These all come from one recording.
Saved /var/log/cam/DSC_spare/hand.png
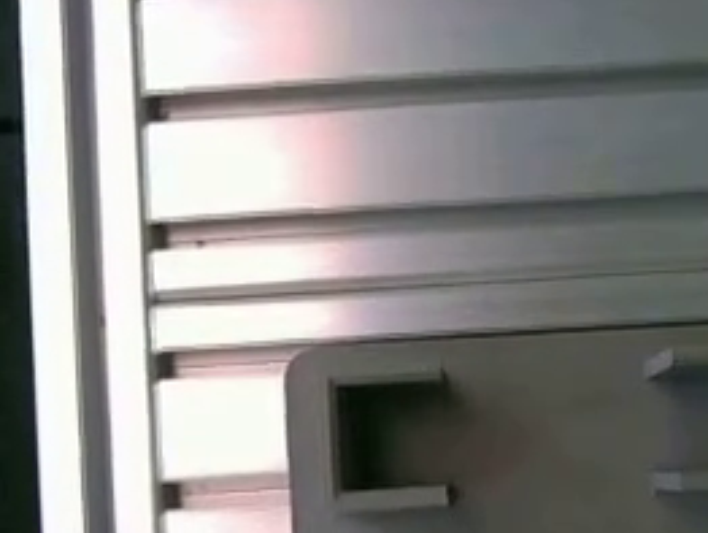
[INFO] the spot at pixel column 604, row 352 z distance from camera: 0.315 m
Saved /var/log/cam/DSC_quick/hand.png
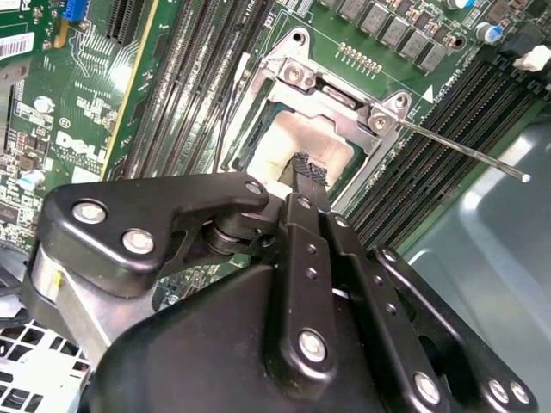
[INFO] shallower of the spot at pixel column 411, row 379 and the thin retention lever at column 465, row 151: the spot at pixel column 411, row 379
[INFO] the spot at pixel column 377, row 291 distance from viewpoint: 0.088 m
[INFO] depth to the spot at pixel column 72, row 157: 0.177 m
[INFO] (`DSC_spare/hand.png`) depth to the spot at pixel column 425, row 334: 0.328 m
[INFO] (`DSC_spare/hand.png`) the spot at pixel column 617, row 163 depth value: 0.331 m
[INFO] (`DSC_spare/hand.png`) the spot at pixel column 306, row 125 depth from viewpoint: 0.342 m
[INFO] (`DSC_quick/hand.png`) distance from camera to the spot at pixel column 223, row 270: 0.219 m
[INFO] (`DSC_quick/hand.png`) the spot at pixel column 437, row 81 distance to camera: 0.155 m
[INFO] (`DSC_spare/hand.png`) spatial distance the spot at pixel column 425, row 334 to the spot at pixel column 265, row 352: 0.050 m
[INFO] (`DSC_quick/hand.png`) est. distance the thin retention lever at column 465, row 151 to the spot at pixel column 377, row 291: 0.064 m
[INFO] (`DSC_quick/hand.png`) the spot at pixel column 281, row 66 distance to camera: 0.150 m
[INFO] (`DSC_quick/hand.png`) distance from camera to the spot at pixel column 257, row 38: 0.145 m
